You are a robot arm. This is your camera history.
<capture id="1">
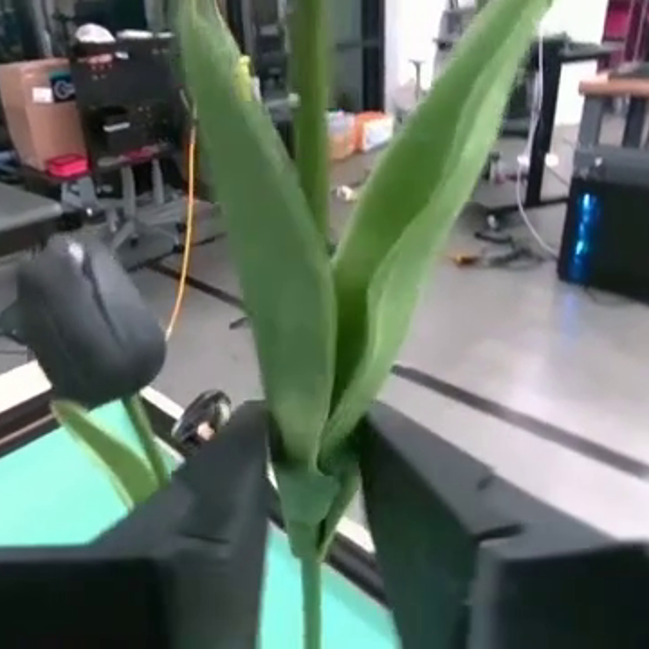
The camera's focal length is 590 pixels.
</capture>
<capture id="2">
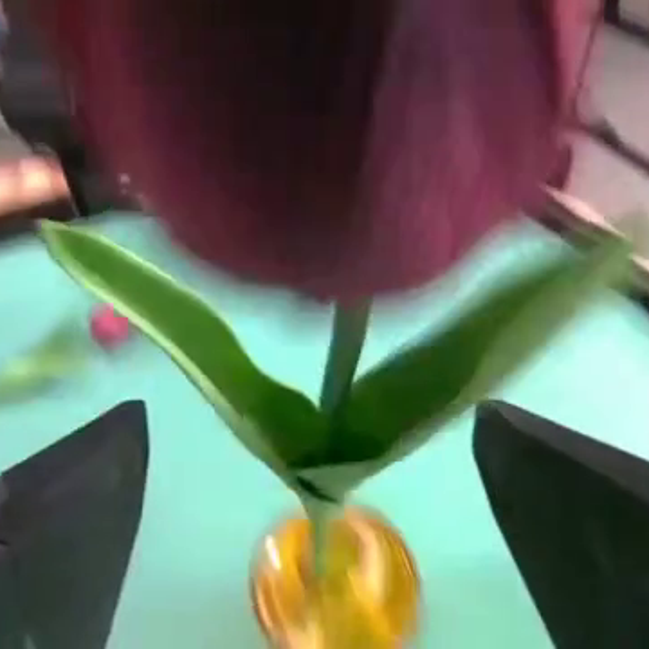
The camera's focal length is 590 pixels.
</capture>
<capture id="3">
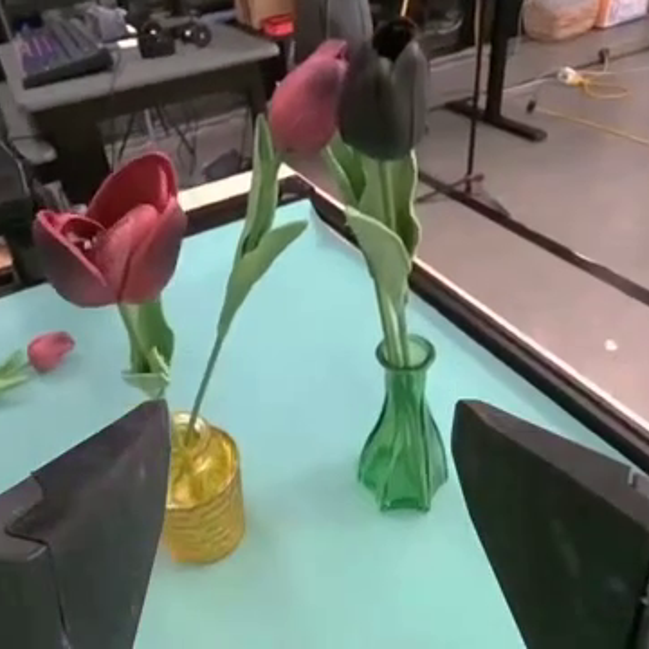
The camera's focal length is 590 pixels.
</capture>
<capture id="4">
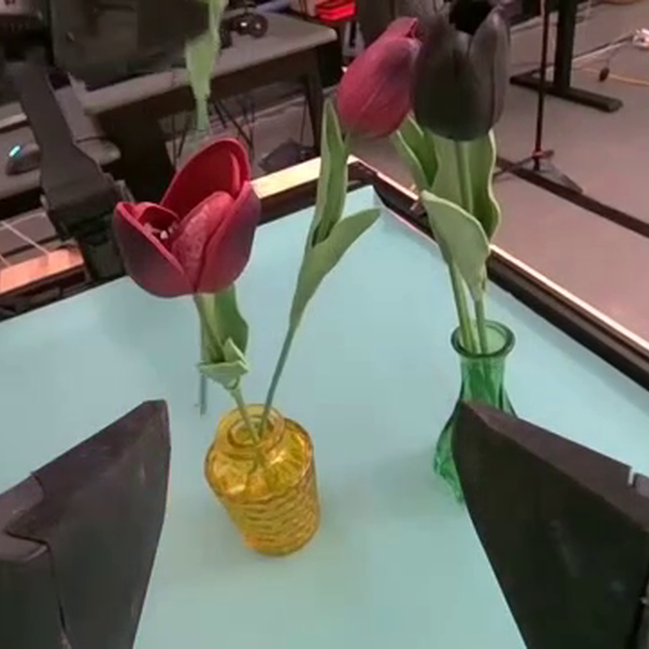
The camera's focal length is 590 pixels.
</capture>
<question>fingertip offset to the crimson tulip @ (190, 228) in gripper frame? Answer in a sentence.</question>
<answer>Travel 3 cm left, 2 cm up and 7 cm forward.</answer>
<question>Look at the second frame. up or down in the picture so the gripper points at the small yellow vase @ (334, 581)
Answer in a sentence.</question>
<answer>The answer is down.</answer>
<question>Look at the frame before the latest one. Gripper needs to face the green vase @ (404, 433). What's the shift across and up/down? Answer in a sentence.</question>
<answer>Slide 8 cm right and 15 cm down.</answer>
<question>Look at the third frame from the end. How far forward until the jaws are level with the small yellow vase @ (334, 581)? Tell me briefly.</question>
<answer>9 cm more.</answer>
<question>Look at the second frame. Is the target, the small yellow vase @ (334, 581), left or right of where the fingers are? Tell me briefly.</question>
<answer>My answer: right.</answer>
